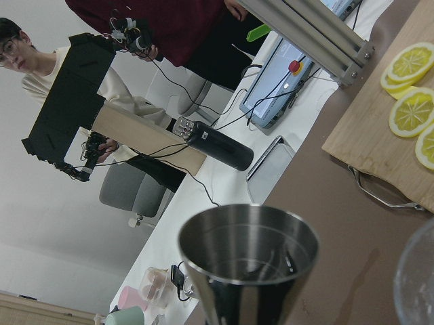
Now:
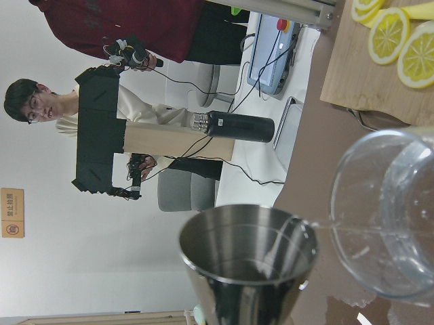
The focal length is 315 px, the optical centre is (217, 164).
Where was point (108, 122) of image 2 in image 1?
[86, 94]
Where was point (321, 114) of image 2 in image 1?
[316, 162]
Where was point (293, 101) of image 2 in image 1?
[281, 141]
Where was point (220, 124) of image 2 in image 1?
[203, 137]
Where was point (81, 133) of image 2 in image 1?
[54, 93]
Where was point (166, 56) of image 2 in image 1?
[165, 55]
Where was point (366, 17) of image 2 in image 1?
[395, 88]
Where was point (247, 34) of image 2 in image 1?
[253, 64]
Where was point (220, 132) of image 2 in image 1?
[200, 145]
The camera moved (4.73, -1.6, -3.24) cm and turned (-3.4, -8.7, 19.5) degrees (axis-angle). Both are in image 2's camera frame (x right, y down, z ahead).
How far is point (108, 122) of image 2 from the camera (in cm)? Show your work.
In image 1: (86, 94)
Lens distortion: small
Without the rotation = (86, 94) rotated by (3.4, 8.7, -19.5) degrees = (119, 117)
Shift in x = 119 − 108 = 11 px
Pixels from centre = 119 − 217 = -98 px
Depth = (focal length × move right − pixels from centre × move ahead) ÷ shift = (315 × 4.73 − (-98) × (-3.24)) ÷ 11 = (1489.95 − 317.52) ÷ 11 = 1172.43 ÷ 11 = 106.6 cm
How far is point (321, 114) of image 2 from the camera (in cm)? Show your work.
In image 1: (316, 162)
Lens distortion: small
Without the rotation = (316, 162) rotated by (3.4, 8.7, -19.5) degrees = (361, 99)
Shift in x = 361 − 321 = 40 px
Pixels from centre = 361 − 217 = 144 px
Depth = (focal length × move right − pixels from centre × move ahead) ÷ shift = (315 × 4.73 − 144 × (-3.24)) ÷ 40 = (1489.95 − (-466.56)) ÷ 40 = 1956.51 ÷ 40 = 48.9 cm
